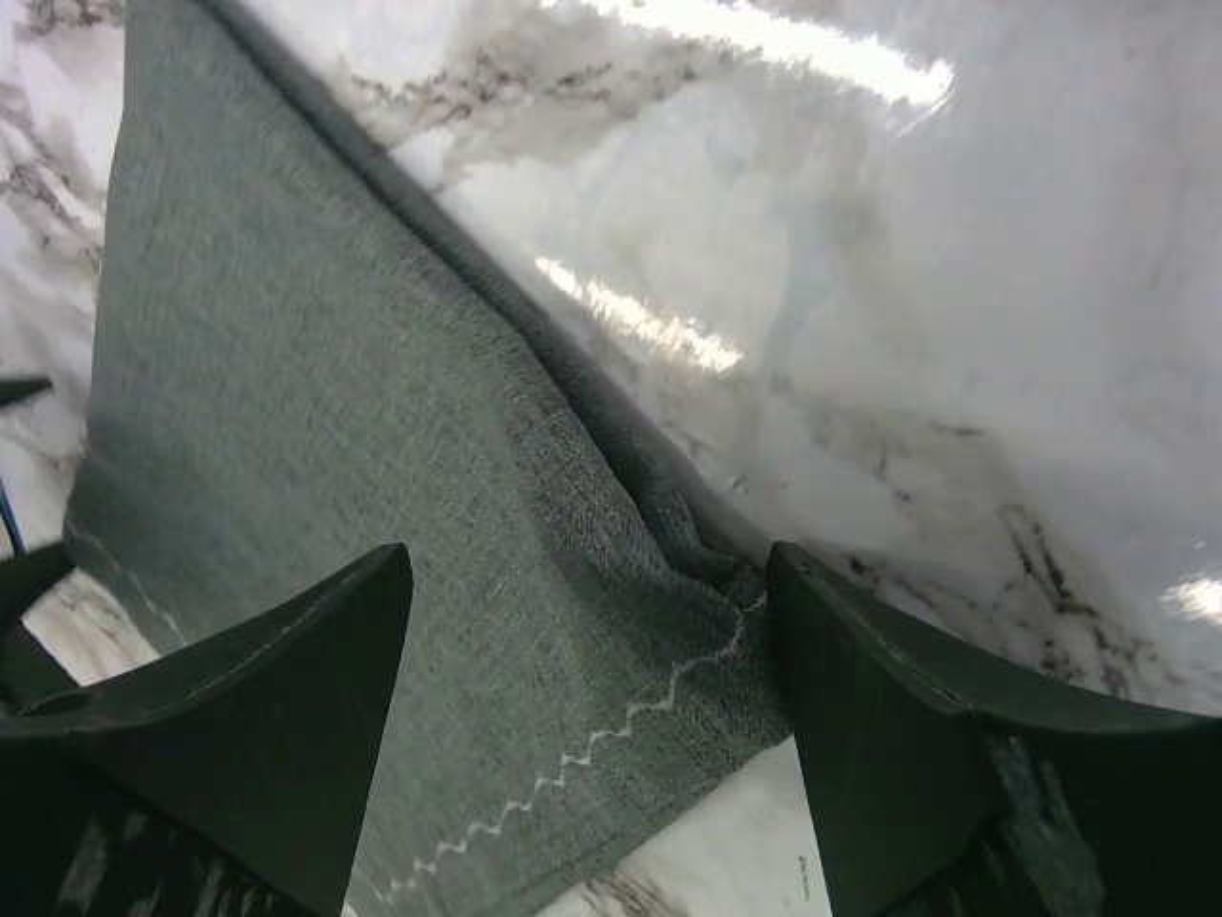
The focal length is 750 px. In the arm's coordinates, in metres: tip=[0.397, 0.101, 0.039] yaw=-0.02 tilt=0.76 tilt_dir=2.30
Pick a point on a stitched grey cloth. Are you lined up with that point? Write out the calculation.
Stitched grey cloth: at (329, 383)
Going straight down, the gripper lands at: (620, 537)
Gap right in the picture: about -0.100 m
Gap up in the picture: about 0.019 m
Picture right, in the arm's axes = (cos(yaw), sin(yaw)) = (cos(-0.02), sin(-0.02)) = (1.000, -0.020)
Picture up, in the arm's axes = (-sin(yaw), cos(yaw)) = (0.020, 1.000)
Move = gap right * picture right + gap up * picture up = -0.100 * (1.000, -0.020) + 0.019 * (0.020, 1.000) = (-0.100, 0.021) m
New position = tip + move = (0.397, 0.101) + (-0.100, 0.021) = (0.297, 0.122) m
Distance to move = sqrt((-0.100)^2 + 0.021^2) = 0.102 m
Lined up (within 0.02 m)? 0.102 >= 0.02, so no
